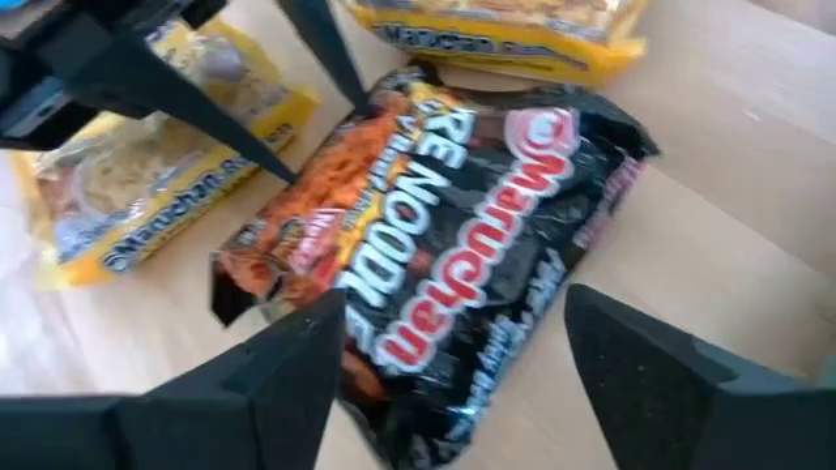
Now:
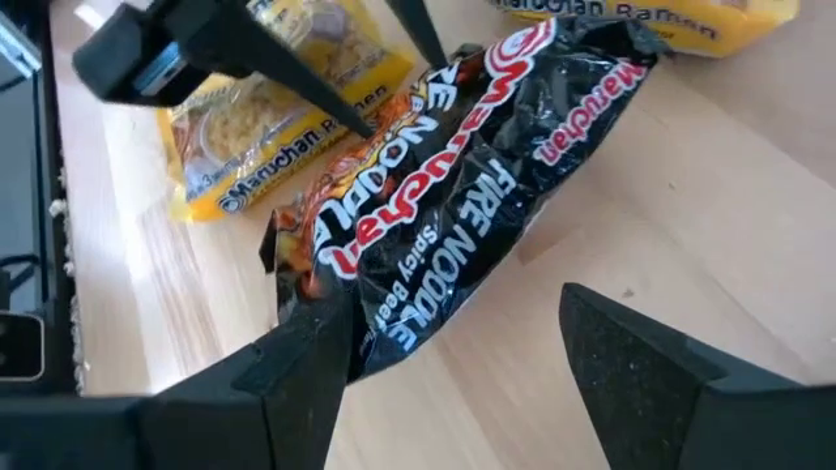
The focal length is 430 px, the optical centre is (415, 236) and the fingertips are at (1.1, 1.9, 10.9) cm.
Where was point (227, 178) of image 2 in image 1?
[112, 233]
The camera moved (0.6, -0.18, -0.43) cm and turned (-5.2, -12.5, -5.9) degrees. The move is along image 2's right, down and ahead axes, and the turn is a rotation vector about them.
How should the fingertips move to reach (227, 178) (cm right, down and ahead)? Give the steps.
In image 1: (112, 233)
Lens distortion: small, but the parallax is too slight for a reliable depth
Depth by eye ≈ 22.0 cm
Right of the camera = (x - centre x) · depth / focal length = (227 - 415) · 22.0 / 430 = -9.6 cm
Down from the camera = (y - centre y) · depth / focal length = (178 - 236) · 22.0 / 430 = -3.0 cm
From the fingertips = (right, down, depth) - fingertips = (-9.6, -3.0, 22.0) - (1.1, 1.9, 10.9) = (-10.7, -4.9, 11.1) cm
Between the fingers? no
